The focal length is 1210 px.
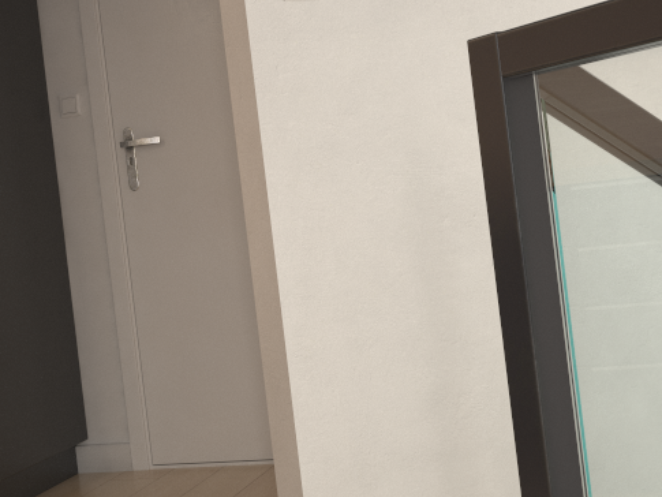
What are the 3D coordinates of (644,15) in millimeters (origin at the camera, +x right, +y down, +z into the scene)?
(289, -216, 1135)

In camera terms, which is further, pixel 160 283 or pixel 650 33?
pixel 160 283

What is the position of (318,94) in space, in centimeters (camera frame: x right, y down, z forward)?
(-2, -30, 233)

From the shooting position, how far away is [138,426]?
4.12 meters

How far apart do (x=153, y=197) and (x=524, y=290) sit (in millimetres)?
2844

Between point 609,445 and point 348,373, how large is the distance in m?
1.09

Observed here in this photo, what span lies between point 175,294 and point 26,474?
2.48 ft

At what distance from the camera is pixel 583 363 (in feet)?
4.28

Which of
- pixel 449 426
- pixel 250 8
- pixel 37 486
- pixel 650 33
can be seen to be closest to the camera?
pixel 650 33

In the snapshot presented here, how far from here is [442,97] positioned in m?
2.47

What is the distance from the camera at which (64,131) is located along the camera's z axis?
4.13m

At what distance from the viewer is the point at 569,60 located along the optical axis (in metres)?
1.23

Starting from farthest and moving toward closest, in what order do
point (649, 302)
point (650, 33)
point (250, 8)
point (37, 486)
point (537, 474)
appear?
point (37, 486) > point (250, 8) > point (537, 474) > point (649, 302) > point (650, 33)

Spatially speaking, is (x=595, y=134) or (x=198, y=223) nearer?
(x=595, y=134)

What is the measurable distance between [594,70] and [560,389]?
355 millimetres

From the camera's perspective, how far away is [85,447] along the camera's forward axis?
417 cm

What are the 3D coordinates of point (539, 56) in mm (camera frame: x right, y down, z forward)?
(216, -199, 1267)

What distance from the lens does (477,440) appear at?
249cm

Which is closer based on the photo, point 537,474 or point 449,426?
point 537,474

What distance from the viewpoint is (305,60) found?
2319mm

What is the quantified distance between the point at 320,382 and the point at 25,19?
2.23 meters

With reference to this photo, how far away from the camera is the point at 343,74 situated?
236 centimetres

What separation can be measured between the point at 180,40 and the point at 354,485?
6.79ft
